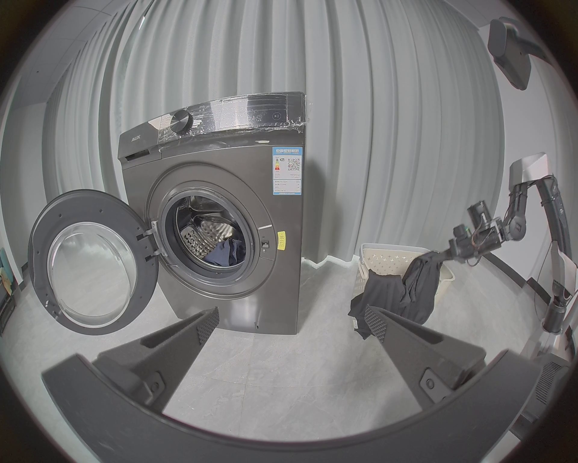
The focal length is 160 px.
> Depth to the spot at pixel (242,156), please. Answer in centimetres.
33.2
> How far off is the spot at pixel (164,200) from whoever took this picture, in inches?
15.4
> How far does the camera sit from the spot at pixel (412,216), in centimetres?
100.7
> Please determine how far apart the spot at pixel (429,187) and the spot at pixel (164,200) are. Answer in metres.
1.507
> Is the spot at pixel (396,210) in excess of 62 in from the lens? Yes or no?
No
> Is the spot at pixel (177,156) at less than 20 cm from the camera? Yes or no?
No
